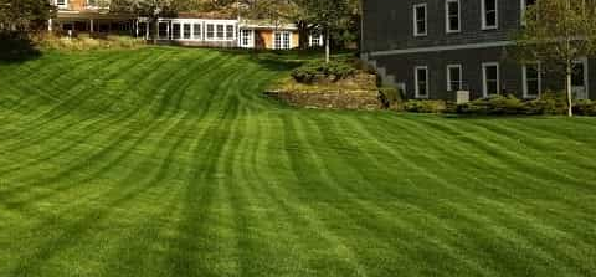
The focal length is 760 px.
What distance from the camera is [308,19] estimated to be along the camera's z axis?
4421cm

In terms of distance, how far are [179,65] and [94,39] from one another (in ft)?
35.4

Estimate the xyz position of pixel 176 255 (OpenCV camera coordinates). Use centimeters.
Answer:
(-151, 145, 943)

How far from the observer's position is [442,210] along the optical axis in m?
13.4

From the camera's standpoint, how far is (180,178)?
55.7 ft

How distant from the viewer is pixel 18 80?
134 feet

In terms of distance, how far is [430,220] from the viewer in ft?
40.6

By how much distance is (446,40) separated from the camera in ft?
128

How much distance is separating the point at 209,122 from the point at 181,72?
16.0 metres

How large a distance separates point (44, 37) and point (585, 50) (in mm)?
37135

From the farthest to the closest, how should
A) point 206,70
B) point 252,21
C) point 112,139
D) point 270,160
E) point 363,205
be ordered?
point 252,21 → point 206,70 → point 112,139 → point 270,160 → point 363,205

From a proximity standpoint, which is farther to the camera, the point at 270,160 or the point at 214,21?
the point at 214,21

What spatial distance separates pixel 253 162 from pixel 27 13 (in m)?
28.6

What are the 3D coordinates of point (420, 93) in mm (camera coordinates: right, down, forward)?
(6319, -2343, 40448)

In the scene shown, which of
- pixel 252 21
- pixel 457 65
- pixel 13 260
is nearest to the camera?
pixel 13 260

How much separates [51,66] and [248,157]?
28.1 m

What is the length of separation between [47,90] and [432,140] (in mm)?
22645

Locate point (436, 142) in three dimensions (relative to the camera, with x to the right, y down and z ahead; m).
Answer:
(4.24, 0.10, 24.06)

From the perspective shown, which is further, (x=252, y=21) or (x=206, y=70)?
(x=252, y=21)

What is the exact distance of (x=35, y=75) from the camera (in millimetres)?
42462

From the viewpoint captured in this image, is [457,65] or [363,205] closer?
[363,205]

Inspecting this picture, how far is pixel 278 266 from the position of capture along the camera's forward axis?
9.20 metres

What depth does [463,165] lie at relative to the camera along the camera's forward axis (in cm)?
1978
